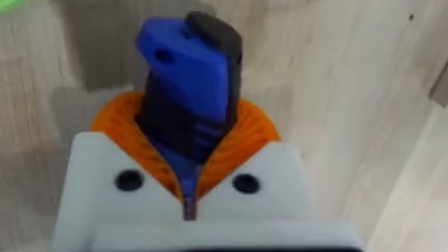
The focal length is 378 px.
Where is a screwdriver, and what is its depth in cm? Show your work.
Pixel: (188, 83)
Edges: (138, 115), (235, 115)
Apparent size = 235 − 138 = 97 px
True size ≈ 4.5 cm
Distance from the camera = focal length × true size / apparent size = 378 × 4.5 / 97 = 17.5 cm
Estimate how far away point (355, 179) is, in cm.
30.7
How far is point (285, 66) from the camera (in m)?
0.231
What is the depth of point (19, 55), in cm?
19.0
